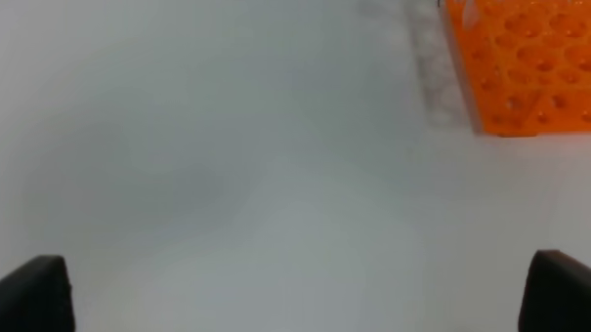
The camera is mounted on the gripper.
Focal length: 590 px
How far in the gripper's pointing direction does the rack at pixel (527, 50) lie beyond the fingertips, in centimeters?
37.0 cm
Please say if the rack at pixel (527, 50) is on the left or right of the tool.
right
